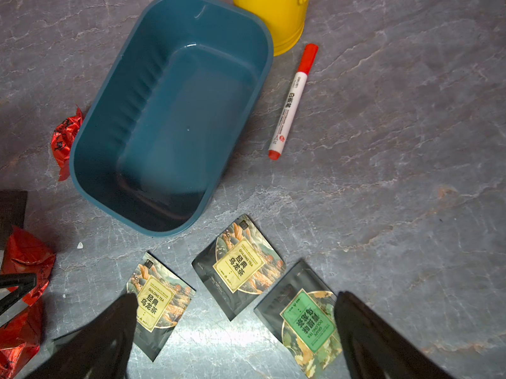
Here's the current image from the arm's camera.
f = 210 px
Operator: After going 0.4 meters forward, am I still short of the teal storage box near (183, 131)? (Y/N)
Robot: N
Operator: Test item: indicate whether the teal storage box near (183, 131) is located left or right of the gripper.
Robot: left
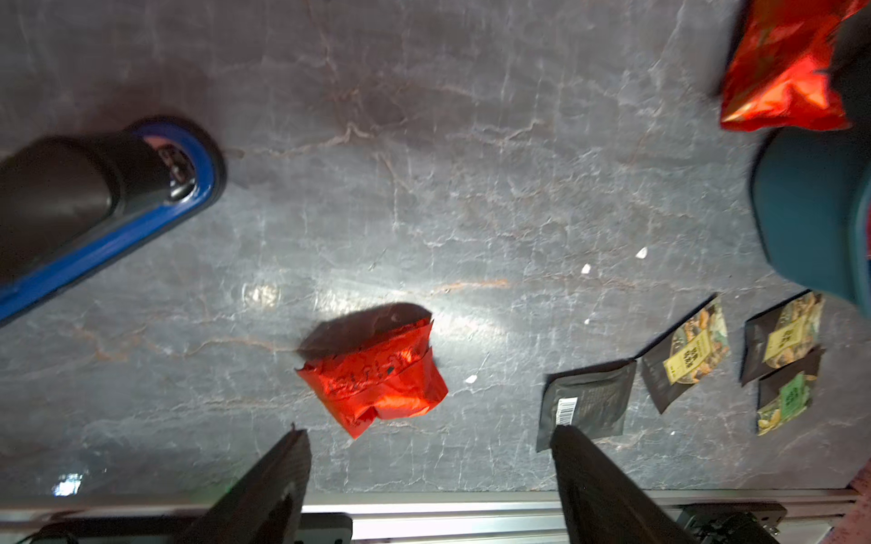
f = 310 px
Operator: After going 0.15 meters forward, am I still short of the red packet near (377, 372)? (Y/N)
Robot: N
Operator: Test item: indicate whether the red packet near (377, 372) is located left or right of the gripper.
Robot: left
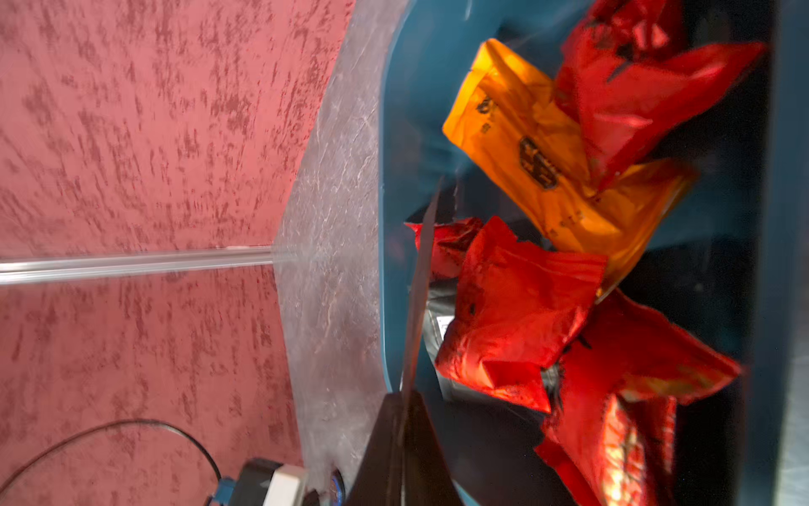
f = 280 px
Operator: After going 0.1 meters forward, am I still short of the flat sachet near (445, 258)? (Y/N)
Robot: N
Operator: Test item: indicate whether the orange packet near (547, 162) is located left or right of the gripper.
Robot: right
